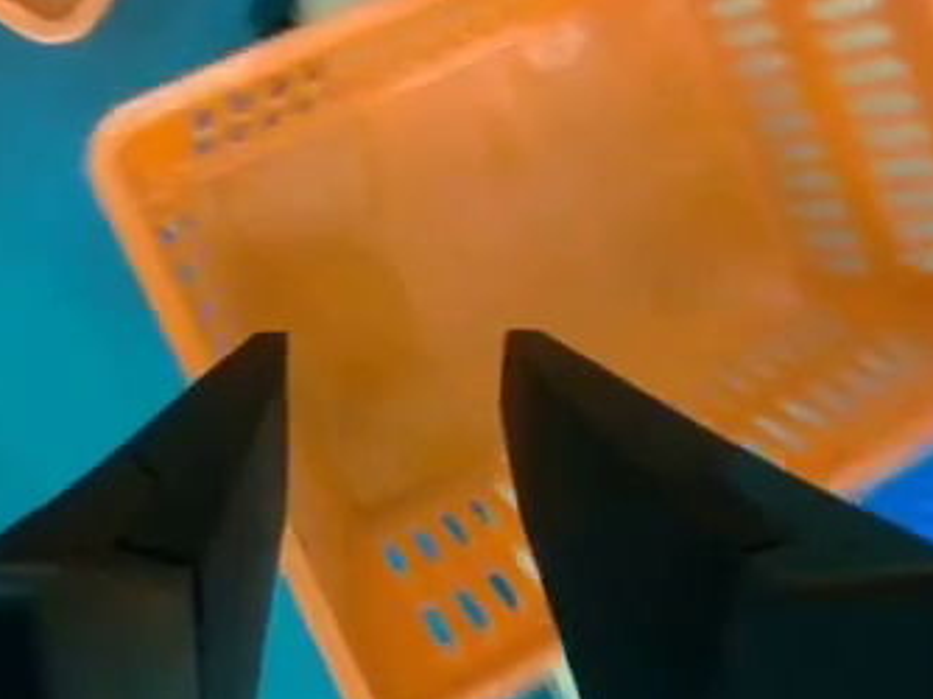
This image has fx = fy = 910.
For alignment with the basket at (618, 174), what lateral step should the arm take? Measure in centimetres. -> right 6.6 centimeters
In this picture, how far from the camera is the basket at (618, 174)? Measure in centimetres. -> about 24.5 centimeters
